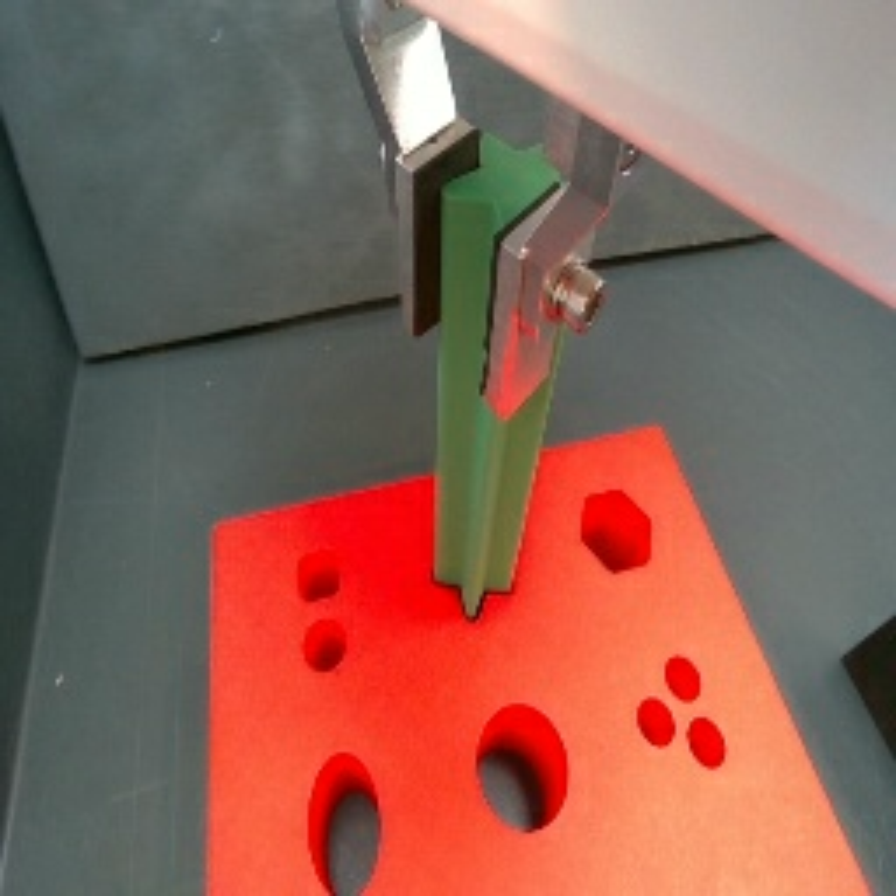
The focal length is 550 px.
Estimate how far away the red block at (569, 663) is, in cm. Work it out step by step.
Real span: about 23.1 cm
Edges: (215, 663), (764, 663)
Span in pixels = 764 - 215 = 549 px
Distance = focal length * real span / span in pixels = 550 * 23.1 / 549 = 23.1 cm
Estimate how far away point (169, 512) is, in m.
0.314
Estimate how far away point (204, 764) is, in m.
0.252
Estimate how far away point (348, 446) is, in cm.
33.9
